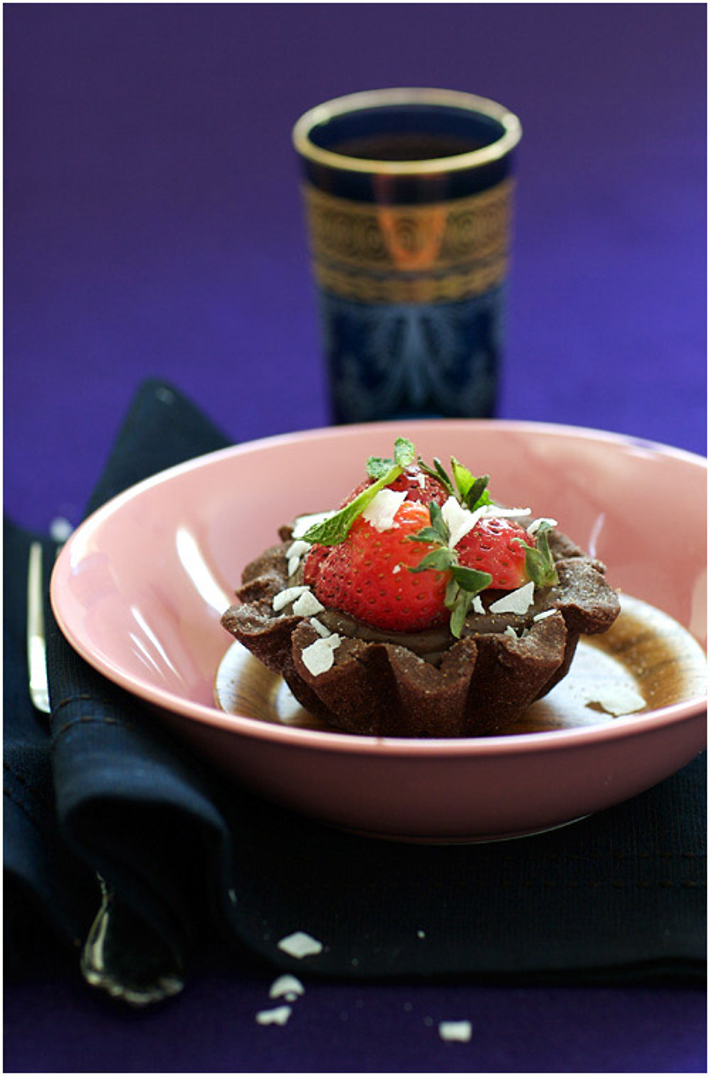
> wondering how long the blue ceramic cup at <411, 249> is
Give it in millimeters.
104 millimeters
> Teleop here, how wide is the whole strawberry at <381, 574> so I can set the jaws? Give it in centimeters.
3.2 centimeters
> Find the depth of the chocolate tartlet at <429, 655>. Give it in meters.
0.469 meters
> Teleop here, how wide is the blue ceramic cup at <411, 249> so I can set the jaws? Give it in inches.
2.5 inches
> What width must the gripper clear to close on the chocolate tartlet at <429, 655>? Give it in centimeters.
8.6 centimeters
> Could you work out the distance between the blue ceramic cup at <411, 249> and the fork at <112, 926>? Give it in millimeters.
264 millimeters
